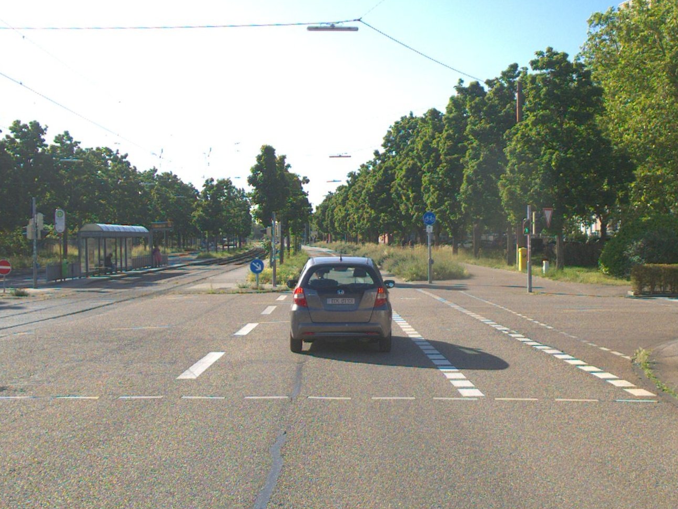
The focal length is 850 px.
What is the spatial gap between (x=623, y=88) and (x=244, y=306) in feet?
120

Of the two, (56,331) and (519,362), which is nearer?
(519,362)

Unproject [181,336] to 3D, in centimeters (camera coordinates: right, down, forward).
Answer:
(-314, 156, 1709)

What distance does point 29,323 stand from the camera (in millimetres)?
20897

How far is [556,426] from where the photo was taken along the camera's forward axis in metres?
7.94

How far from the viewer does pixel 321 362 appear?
12.7 m

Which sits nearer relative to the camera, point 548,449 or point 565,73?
point 548,449

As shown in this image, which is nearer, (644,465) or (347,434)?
(644,465)

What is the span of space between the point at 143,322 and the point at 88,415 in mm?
12470

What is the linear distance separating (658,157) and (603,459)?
38.3m

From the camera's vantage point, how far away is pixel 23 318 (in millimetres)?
22903

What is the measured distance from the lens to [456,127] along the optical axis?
65.2 metres

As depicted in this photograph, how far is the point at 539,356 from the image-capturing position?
44.4ft

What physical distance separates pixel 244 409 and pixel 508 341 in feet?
26.6

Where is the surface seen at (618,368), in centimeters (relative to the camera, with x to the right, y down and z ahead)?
(399, 156, 1201)

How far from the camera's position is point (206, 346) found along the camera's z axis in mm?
15117

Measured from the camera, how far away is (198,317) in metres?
22.5

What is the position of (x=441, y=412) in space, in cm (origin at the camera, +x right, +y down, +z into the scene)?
(104, 154, 866)

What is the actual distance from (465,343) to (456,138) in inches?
2002

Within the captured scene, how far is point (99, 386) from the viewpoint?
10560 mm

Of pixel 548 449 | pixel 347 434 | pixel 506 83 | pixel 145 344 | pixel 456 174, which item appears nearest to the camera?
pixel 548 449

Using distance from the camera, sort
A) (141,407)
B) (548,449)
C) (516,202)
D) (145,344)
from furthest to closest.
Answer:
(516,202)
(145,344)
(141,407)
(548,449)

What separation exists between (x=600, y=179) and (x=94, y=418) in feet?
122
